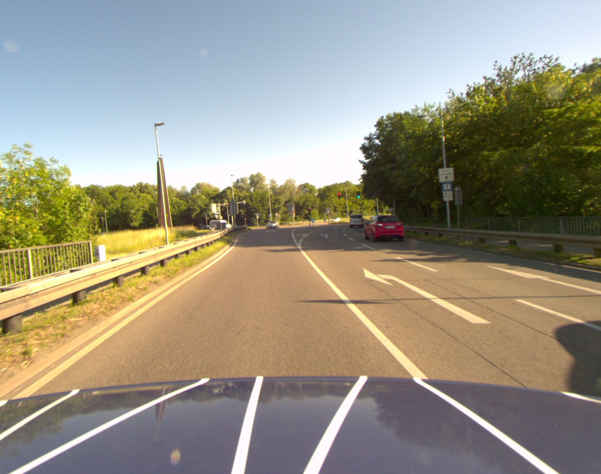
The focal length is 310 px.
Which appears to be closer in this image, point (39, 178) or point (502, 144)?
point (39, 178)

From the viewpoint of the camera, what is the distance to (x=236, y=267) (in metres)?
10.5

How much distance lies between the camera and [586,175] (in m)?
16.5

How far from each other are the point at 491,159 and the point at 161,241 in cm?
2335

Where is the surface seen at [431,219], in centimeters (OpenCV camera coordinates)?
(1241, -173, 3185)

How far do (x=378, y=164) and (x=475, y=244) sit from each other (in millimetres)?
23608

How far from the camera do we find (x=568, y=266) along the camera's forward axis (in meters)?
9.85

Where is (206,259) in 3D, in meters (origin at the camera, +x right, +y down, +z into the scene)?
(-3.66, 0.86, 11.46)

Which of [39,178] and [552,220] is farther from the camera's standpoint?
[552,220]

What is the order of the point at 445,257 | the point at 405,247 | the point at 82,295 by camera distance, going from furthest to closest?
the point at 405,247, the point at 445,257, the point at 82,295

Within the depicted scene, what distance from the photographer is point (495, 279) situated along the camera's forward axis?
8.67 metres

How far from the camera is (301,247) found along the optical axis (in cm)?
1847

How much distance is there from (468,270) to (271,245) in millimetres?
11536

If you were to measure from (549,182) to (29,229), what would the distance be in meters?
20.5

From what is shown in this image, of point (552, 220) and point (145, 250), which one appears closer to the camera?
point (552, 220)

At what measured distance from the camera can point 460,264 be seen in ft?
36.3

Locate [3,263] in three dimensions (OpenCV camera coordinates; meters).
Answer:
(-6.96, 0.63, 6.32)

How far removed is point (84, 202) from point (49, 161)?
1428 millimetres

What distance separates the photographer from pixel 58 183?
775 cm

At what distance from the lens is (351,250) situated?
1597cm

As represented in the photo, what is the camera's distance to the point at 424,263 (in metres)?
11.4

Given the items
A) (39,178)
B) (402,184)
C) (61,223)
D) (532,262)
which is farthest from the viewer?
(402,184)

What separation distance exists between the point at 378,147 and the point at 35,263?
36.4 meters
